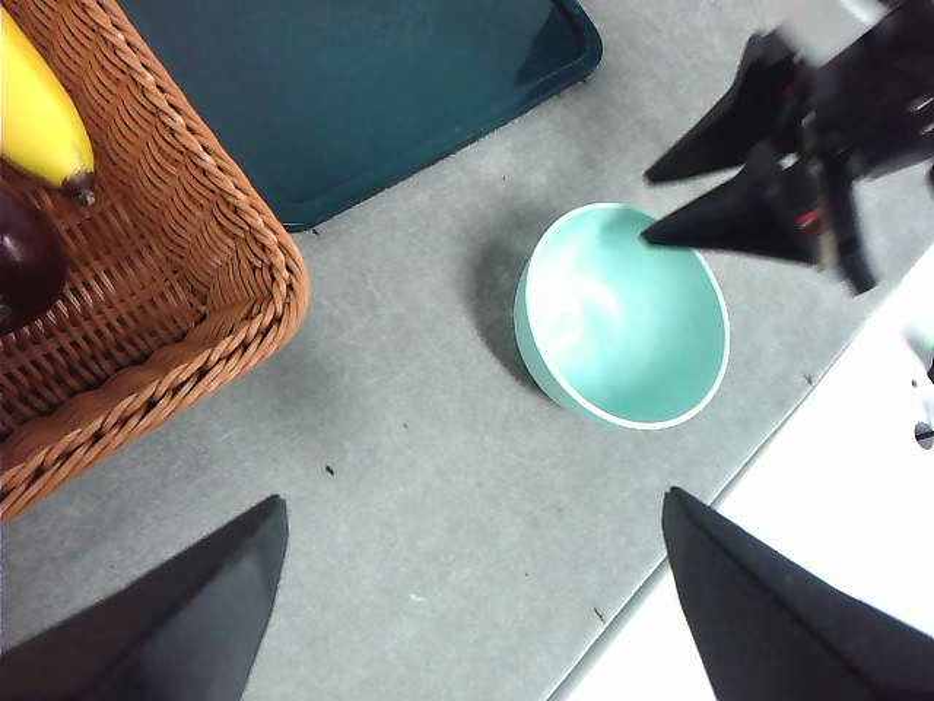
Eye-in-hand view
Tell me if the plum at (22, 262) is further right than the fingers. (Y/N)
N.
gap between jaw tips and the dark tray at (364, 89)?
310mm.
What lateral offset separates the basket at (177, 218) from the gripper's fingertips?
Left 131mm.
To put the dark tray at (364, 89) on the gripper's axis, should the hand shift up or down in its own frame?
Up.
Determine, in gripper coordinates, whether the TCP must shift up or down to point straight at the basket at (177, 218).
Up.
